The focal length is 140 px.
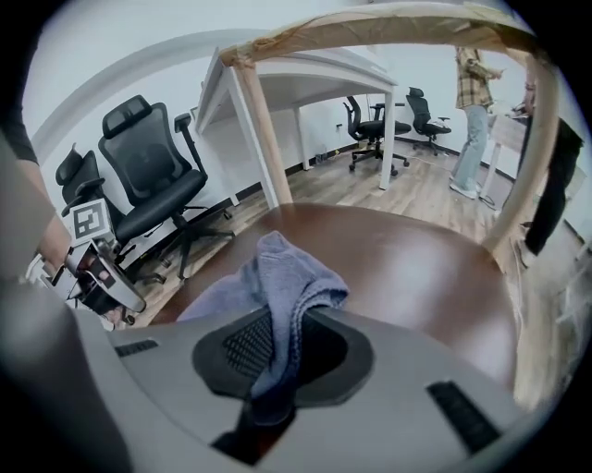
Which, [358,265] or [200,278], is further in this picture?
[200,278]

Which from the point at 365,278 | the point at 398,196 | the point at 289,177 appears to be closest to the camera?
the point at 365,278

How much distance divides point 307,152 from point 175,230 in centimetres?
155.5

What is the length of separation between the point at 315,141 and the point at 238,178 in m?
1.03

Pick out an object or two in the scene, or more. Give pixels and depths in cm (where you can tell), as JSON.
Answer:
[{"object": "blue-grey cloth", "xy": [278, 278]}, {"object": "brown chair seat", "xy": [407, 269], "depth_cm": 10.8}]

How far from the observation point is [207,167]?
3.237 feet

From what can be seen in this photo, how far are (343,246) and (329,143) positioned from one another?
6.417ft

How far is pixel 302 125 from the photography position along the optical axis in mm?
1235

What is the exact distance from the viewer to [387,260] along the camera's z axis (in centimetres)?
12.1

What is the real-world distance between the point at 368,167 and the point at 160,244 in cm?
214.8

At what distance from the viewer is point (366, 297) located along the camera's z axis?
0.342ft

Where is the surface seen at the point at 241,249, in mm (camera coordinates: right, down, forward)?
(-65, 18, 185)

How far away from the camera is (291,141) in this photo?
1.31 m

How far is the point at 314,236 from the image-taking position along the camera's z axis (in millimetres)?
169

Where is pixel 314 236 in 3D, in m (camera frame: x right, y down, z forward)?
(0.030, -0.001, 0.170)

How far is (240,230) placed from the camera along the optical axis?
37.22 inches

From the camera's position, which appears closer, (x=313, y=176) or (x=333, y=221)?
(x=333, y=221)

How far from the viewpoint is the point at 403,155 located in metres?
1.43
